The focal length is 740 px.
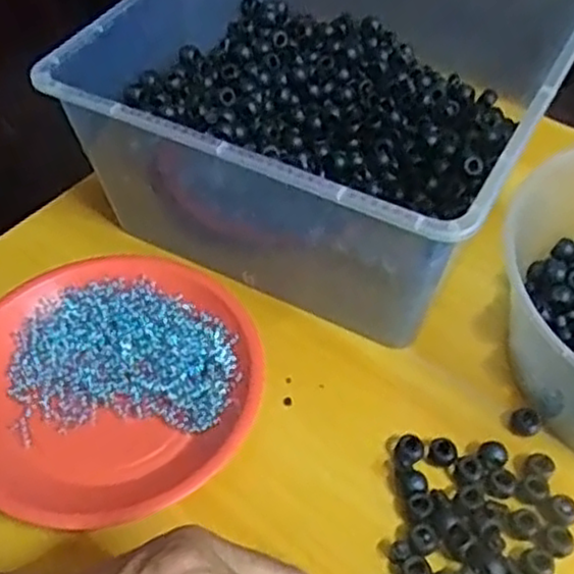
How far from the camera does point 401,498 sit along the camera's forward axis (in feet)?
1.409

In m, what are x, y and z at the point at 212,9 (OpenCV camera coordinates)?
(-0.062, -0.230, 0.617)

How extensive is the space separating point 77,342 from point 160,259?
83 millimetres

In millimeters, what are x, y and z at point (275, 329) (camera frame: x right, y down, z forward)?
(-8, 30, 513)

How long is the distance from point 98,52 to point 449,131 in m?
0.268

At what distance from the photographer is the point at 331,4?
2.162 ft

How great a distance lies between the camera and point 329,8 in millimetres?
662

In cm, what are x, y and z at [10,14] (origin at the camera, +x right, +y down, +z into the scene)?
(-21.8, -21.5, 58.6)

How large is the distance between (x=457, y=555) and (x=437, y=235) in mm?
174

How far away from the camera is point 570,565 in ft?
1.331

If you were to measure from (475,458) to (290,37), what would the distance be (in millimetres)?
399

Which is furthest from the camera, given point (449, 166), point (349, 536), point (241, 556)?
point (449, 166)

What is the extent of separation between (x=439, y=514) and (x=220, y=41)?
0.421 m

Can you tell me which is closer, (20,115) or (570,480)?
(570,480)

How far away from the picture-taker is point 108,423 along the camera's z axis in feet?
1.526

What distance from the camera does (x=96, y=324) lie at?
49.7cm

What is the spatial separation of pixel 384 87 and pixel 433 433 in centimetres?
30.0

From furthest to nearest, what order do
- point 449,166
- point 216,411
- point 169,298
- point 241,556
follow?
1. point 449,166
2. point 169,298
3. point 216,411
4. point 241,556

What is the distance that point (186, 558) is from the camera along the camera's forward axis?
282mm

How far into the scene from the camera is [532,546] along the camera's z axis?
1.347 ft

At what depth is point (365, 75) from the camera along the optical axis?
24.60 inches

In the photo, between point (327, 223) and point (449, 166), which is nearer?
point (327, 223)

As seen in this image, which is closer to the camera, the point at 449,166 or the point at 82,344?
the point at 82,344
